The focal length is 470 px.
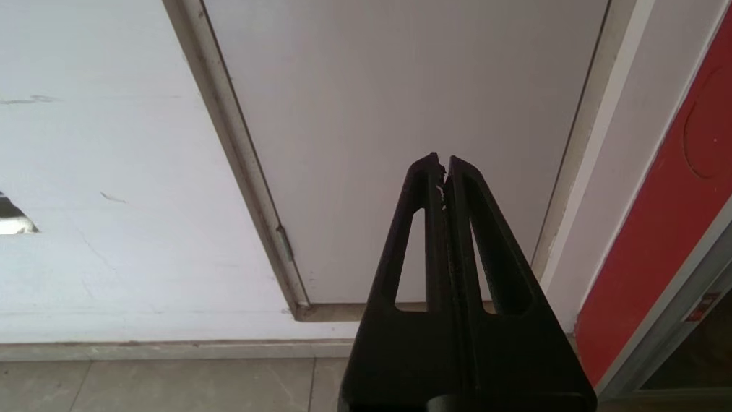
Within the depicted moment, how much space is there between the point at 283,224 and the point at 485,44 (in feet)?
1.667

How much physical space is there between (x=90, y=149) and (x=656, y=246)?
0.888 metres

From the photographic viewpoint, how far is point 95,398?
126.8cm

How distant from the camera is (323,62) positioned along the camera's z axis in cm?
64.3

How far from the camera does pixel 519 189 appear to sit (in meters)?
0.817

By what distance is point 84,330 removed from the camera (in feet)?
4.092

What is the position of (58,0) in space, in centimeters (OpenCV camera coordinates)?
(-36.0, -24.3, 57.3)

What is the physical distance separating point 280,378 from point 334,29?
0.947m

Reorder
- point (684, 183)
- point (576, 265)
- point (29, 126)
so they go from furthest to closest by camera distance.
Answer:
point (576, 265) > point (29, 126) > point (684, 183)

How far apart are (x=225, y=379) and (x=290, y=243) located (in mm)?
522

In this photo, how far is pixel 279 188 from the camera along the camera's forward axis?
33.08 inches

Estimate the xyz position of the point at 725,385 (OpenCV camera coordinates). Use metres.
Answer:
(0.736, 0.369, 0.912)

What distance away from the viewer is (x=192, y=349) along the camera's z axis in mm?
1264

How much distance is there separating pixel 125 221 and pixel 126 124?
0.807ft

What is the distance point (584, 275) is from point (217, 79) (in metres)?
0.789

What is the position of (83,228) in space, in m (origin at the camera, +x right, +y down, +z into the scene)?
(-0.520, 0.041, 0.914)

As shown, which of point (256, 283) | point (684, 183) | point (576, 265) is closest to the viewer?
point (684, 183)

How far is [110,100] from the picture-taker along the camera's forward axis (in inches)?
26.77

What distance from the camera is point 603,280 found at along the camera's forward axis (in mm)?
906

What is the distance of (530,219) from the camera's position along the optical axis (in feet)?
2.886

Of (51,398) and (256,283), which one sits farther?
(51,398)

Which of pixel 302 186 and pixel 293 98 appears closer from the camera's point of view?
pixel 293 98

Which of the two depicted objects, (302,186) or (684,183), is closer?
(684,183)
